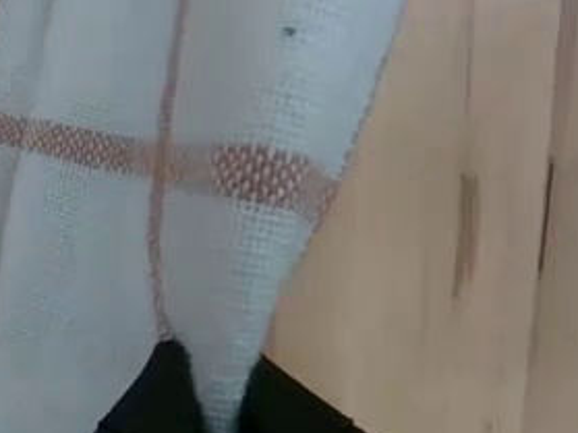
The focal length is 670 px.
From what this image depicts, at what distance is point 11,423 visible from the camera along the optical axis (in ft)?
0.43

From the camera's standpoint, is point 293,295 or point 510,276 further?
point 510,276

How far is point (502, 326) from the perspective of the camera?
10.15 inches

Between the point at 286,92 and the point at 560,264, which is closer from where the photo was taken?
the point at 286,92

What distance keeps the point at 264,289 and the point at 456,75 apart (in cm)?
16.4

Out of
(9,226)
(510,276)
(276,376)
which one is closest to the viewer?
(276,376)

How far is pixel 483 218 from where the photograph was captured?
249 mm

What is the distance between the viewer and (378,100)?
217mm

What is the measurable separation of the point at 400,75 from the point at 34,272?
134 millimetres

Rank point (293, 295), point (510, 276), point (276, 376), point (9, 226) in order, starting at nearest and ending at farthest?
point (276, 376) → point (9, 226) → point (293, 295) → point (510, 276)

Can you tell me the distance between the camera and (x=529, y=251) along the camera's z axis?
0.872 ft

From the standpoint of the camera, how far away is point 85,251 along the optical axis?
0.452 feet

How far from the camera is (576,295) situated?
0.28m

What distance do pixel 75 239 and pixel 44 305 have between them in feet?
0.05

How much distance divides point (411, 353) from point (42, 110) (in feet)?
0.48

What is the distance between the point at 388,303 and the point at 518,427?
3.38 inches

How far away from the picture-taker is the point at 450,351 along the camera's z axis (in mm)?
241

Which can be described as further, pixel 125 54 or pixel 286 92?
pixel 125 54

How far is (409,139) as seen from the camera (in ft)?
0.74

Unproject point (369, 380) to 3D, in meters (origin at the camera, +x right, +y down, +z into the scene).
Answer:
(0.024, 0.052, 0.219)

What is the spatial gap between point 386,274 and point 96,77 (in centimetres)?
11.7

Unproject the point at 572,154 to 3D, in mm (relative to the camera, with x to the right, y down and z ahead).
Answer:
(103, -22, 279)

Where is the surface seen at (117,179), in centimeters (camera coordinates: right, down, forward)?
(-3.7, -0.8, 14.0)
